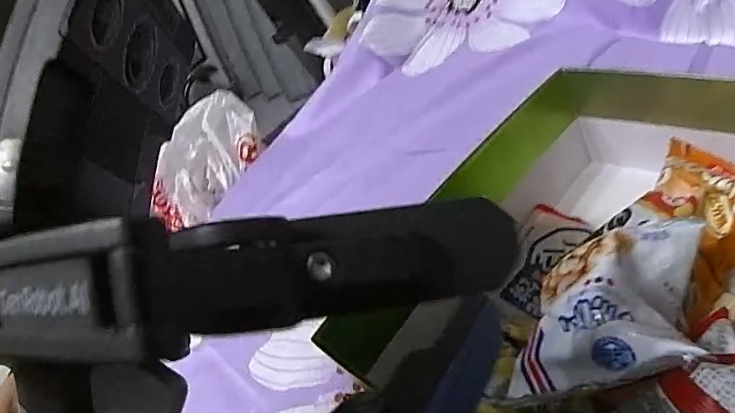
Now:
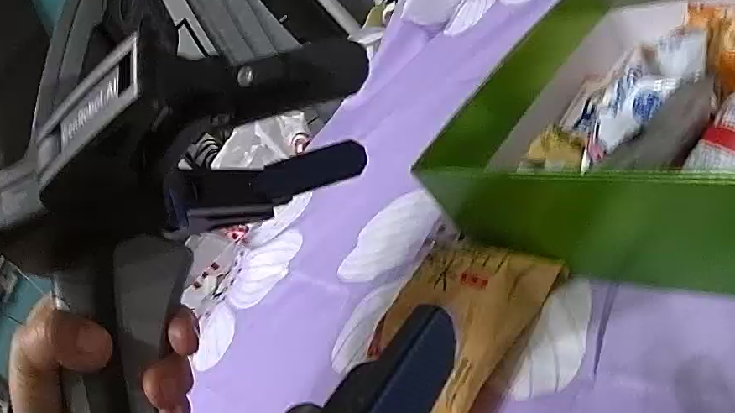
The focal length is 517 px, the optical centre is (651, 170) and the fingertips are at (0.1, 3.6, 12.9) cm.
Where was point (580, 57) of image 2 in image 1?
[541, 168]
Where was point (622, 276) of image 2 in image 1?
out of view
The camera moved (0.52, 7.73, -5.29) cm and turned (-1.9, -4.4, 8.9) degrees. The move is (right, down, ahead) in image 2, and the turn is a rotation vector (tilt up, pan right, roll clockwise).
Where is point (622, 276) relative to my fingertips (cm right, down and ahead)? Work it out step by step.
In image 1: out of view, so can't triangulate
Estimated depth: about 21.9 cm
Right of the camera = (x - centre x) * depth / focal length = (622 - 651) * 21.9 / 517 = -1.2 cm
Down from the camera = (y - centre y) * depth / focal length = (276 - 170) * 21.9 / 517 = 4.5 cm
Offset = (right, down, depth) - fingertips = (-1.2, 4.5, 21.9) - (0.1, 3.6, 12.9) = (-1.3, 0.9, 9.0) cm
Between the fingers? no
